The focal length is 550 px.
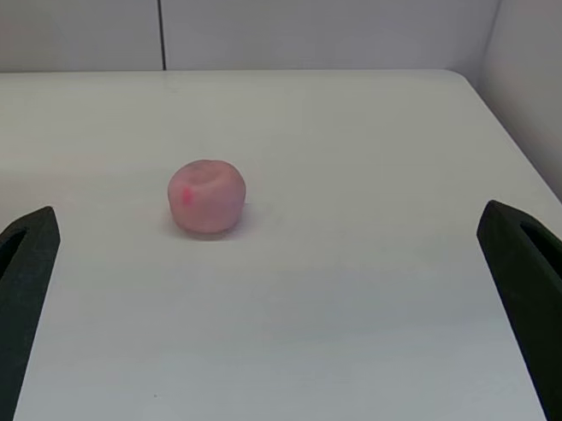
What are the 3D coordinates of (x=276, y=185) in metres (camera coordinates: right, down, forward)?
(-0.005, -0.021, 0.494)

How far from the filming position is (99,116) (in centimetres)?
59.4

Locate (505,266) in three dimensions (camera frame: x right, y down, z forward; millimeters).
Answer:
(46, 12, 121)

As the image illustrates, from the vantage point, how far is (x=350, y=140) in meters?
0.566

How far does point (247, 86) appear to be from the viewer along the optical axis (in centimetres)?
66.6

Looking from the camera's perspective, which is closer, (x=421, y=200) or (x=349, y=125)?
(x=421, y=200)

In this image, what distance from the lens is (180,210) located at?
0.410 metres

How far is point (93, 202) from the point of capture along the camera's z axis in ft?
1.513

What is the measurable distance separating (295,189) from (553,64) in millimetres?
284

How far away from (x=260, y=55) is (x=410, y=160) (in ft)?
0.843

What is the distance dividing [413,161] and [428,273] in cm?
15.8

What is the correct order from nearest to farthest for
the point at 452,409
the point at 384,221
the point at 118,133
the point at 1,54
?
the point at 452,409 < the point at 384,221 < the point at 118,133 < the point at 1,54

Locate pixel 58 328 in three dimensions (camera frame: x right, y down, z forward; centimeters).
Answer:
(-14.6, 7.7, 34.4)

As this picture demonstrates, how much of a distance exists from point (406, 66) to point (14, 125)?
471mm

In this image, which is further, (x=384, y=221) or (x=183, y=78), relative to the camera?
(x=183, y=78)

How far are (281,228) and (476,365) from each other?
17.4 centimetres

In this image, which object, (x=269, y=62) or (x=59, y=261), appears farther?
(x=269, y=62)

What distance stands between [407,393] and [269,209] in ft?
0.637

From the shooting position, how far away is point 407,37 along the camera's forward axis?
0.693 meters

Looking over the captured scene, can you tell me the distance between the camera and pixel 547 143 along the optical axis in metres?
0.575

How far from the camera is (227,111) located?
2.000ft

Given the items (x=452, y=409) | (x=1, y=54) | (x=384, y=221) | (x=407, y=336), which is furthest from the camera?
(x=1, y=54)

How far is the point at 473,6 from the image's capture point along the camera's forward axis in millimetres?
678
